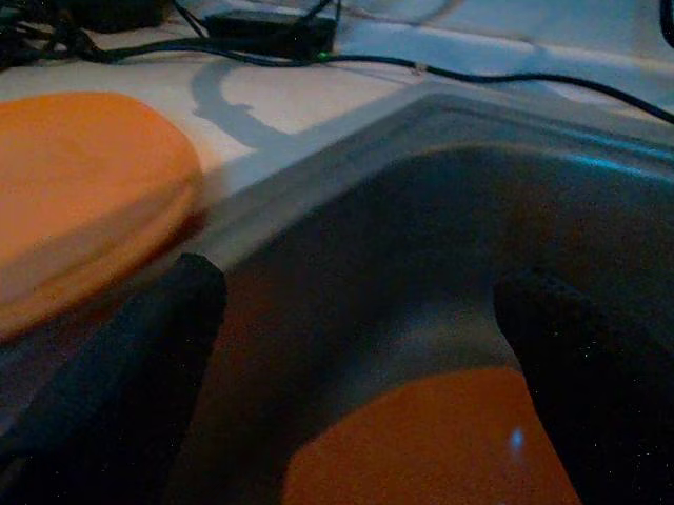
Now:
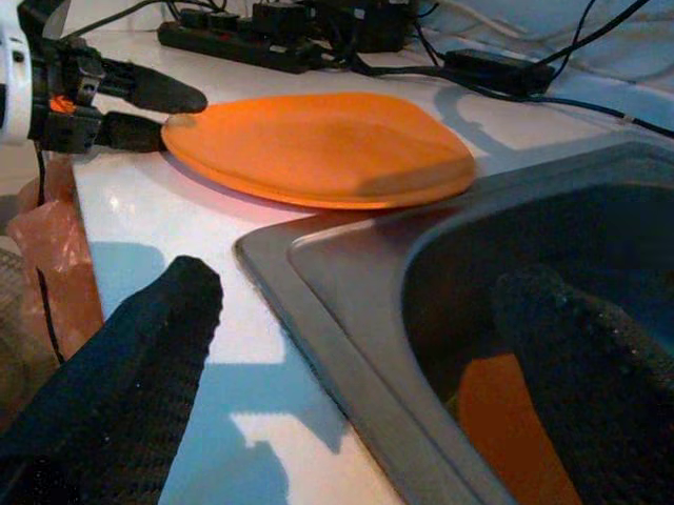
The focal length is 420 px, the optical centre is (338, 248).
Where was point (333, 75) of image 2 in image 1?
[47, 70]
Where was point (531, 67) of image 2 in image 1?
[300, 23]
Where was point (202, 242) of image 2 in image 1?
out of view
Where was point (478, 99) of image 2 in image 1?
[251, 71]
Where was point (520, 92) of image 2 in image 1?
[301, 54]
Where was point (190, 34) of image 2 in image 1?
out of view
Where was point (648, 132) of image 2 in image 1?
[443, 79]
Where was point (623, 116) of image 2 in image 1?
[415, 65]
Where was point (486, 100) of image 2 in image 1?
[260, 71]
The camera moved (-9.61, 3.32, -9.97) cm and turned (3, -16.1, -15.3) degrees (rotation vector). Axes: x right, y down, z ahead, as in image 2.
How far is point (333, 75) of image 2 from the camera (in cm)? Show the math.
Same point in image 1: (47, 70)
Lens distortion: small
Corrected for the turn = (47, 70) rotated by (-3, 16.1, 15.3) degrees = (243, 69)
Parallax in x = 243 - 333 = -90 px
Pixels from centre = 243 - 338 = -95 px
Depth = (focal length · move right - pixels from centre · move ahead) / parallax = (420 · (-9.61) - (-95) · (-9.97)) / (-90) = (-4036.2 - 947.15) / (-90) = -4983.35 / (-90) = 55.4 cm
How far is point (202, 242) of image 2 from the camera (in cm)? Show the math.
Same point in image 1: out of view, so can't triangulate
Depth by eye ≈ 24.1 cm
